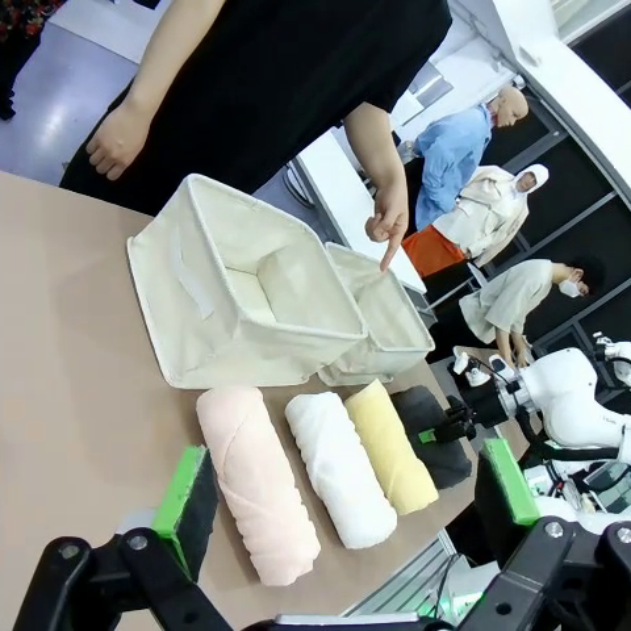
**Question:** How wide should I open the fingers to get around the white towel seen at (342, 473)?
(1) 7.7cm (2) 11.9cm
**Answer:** (1)

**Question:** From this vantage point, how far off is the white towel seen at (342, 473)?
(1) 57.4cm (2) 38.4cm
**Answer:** (1)

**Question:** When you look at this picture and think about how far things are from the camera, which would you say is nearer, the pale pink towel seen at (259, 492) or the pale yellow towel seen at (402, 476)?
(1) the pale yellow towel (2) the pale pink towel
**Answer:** (2)

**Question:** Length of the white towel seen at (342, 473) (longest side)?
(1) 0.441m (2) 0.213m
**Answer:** (2)

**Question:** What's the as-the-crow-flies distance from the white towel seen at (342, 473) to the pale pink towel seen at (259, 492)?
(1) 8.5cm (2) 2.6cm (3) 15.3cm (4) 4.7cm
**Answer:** (3)

